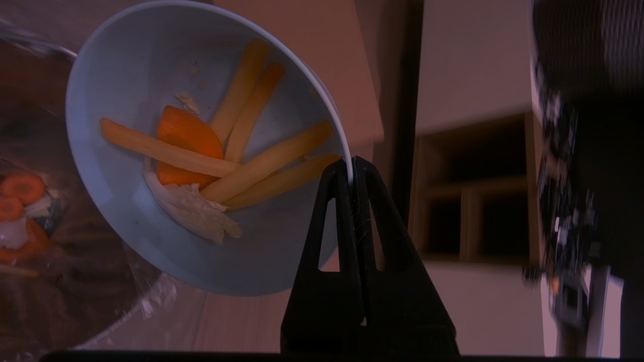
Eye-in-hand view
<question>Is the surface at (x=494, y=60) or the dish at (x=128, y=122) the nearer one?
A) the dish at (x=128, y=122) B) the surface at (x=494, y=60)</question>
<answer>A)</answer>
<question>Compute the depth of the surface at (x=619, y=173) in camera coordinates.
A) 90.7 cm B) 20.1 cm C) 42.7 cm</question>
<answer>A)</answer>
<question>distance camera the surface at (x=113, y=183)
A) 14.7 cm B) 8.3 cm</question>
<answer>A)</answer>
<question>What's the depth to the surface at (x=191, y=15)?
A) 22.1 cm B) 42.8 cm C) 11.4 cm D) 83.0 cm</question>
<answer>C)</answer>
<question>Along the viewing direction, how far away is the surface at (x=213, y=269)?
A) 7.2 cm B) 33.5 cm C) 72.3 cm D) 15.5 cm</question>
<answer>D)</answer>
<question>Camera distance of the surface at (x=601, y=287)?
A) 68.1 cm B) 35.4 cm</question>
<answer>A)</answer>
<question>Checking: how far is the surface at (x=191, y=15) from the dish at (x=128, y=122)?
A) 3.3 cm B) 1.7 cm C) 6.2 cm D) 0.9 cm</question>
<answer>C)</answer>
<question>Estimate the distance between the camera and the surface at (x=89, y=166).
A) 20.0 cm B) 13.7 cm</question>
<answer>B)</answer>
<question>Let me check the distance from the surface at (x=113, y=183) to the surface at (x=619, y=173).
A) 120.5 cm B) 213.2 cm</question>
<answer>A)</answer>
